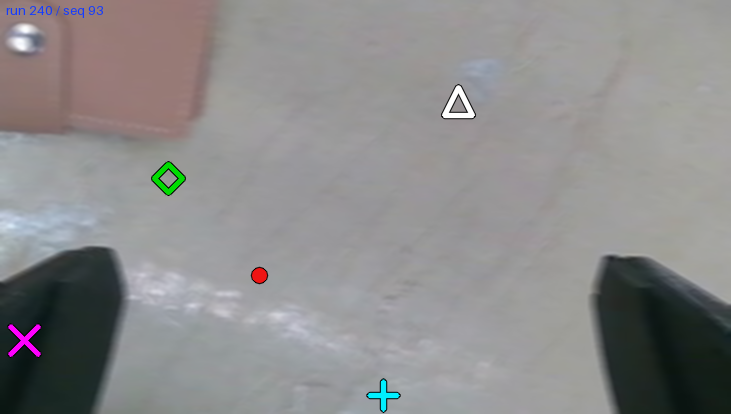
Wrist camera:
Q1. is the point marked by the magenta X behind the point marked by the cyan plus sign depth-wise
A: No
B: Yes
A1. A

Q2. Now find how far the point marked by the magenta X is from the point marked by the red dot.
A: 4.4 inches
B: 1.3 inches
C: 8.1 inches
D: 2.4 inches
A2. C

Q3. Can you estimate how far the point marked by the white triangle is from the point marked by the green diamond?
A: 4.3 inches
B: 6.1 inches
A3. A

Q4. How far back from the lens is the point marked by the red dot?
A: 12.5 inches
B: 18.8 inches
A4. A

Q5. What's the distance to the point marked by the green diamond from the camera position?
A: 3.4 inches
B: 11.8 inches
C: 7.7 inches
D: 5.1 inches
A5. B

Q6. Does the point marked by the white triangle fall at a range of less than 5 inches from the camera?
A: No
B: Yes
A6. A

